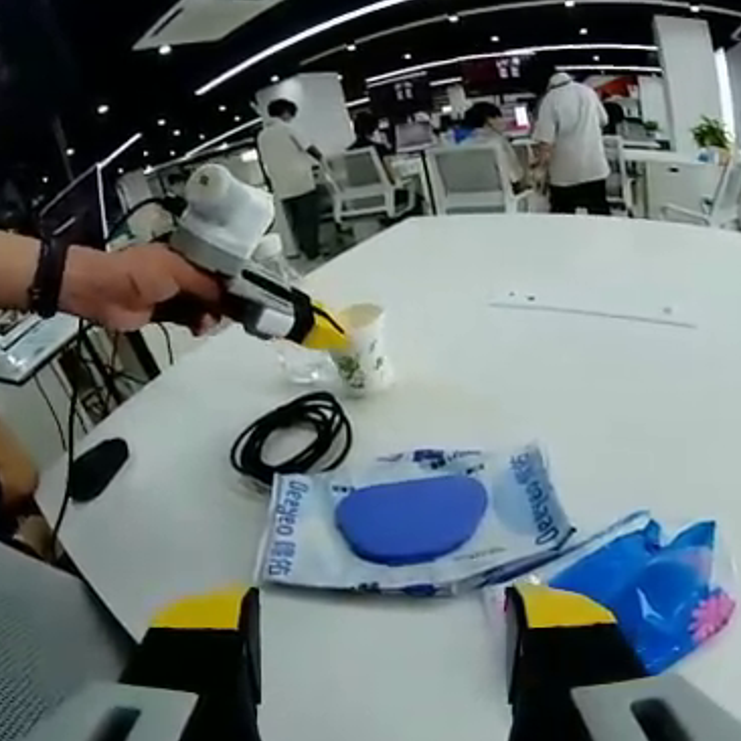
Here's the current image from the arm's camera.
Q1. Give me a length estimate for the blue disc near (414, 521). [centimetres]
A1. 10.0cm

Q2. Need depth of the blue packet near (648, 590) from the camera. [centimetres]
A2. 18.7cm

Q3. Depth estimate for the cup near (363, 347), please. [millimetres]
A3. 417mm

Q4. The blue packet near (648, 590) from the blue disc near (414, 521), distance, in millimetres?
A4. 162mm

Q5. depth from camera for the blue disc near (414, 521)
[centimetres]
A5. 28.7cm

